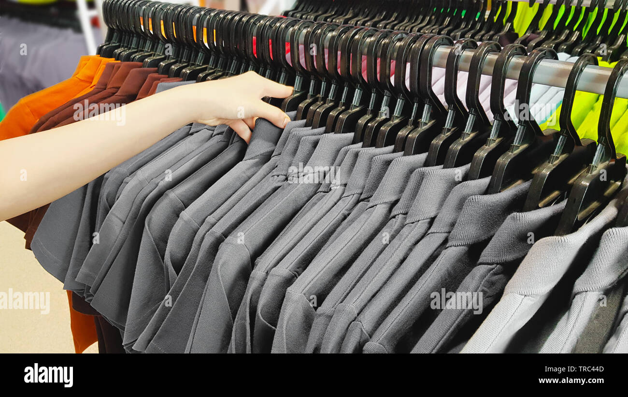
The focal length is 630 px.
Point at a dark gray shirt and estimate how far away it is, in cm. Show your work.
Position in the image: (217, 235)
Opposite edges: (148, 350), (302, 130)
Apparent span = √((302 - 148)² + (350 - 130)²) = 269 px
Real span ≈ 33.8 cm
Depth = focal length × real span / apparent span = 630 × 33.8 / 269 = 79.2 cm
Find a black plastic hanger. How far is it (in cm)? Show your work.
Position in the image: (564, 149)
Opposite edges: (546, 206), (591, 54)
Apparent span = √((591 - 546)² + (206 - 54)²) = 159 px
Real span ≈ 16.9 cm
Depth = focal length × real span / apparent span = 630 × 16.9 / 159 = 67.0 cm
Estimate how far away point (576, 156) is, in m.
0.67
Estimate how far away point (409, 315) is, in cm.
62.7
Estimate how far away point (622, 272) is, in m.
0.56
